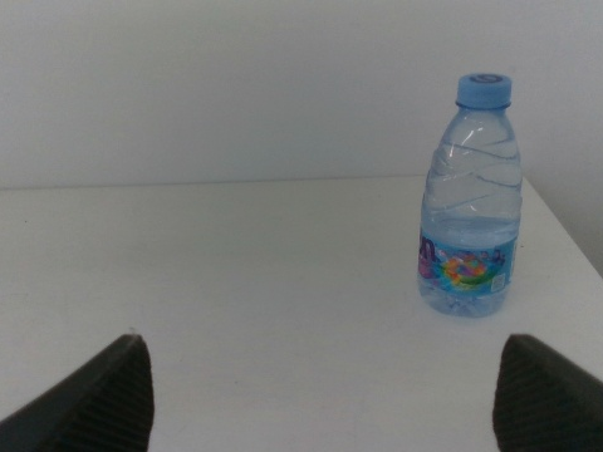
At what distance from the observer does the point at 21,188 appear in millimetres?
660

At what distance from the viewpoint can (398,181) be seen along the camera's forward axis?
63.8cm

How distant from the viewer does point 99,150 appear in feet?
2.111

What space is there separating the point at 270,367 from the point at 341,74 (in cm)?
33.7

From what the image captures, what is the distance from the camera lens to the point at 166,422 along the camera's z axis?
337 mm

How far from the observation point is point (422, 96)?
1.970 feet

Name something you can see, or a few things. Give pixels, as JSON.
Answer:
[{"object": "water bottle", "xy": [470, 200]}]

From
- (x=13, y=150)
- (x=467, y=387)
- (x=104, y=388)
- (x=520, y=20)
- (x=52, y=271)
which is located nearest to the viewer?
(x=104, y=388)

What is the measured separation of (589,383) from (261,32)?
1.755 ft

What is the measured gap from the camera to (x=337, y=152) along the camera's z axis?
2.088 ft

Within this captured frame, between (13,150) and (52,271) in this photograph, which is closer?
(52,271)

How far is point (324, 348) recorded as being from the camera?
1.284 feet

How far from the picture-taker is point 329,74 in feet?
1.945

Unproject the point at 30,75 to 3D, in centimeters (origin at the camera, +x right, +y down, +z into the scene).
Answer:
(-28.7, -15.9, 60.2)

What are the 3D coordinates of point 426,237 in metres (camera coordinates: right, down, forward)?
(0.087, 0.008, 0.396)

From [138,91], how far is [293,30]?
0.178 meters

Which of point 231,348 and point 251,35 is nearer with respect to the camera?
point 231,348

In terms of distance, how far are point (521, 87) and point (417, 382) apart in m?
0.367
